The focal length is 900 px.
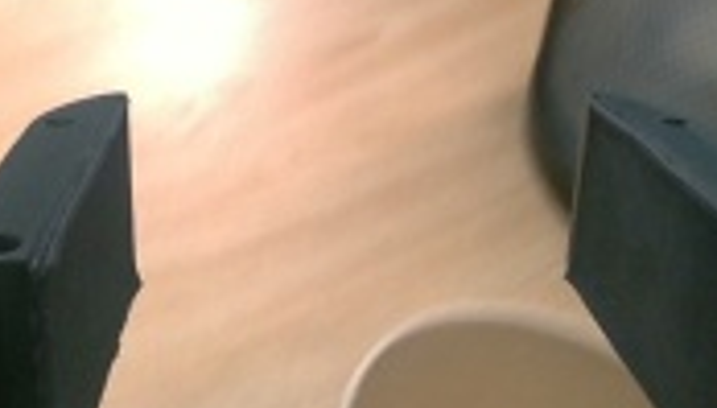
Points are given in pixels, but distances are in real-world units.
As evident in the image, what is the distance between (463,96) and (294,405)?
167mm

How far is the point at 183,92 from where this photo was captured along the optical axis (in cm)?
35.2

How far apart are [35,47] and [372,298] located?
0.582 ft

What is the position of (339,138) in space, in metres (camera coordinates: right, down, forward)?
(-0.008, -0.026, 0.349)

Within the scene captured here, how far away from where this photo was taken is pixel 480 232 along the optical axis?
1.073ft

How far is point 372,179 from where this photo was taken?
33.6cm

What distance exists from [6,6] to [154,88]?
3.34 inches

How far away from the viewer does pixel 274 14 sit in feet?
1.317

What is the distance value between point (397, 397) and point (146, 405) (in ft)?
0.303

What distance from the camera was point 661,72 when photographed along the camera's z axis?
28.7cm

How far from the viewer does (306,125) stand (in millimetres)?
351

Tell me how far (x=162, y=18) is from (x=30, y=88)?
72 millimetres

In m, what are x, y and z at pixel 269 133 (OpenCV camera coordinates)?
(-0.035, -0.027, 0.343)

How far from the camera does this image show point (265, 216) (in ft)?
1.029

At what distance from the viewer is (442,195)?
1.106 ft

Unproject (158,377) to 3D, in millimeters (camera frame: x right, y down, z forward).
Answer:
(-59, 50, 263)

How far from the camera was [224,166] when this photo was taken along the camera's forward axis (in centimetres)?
32.7
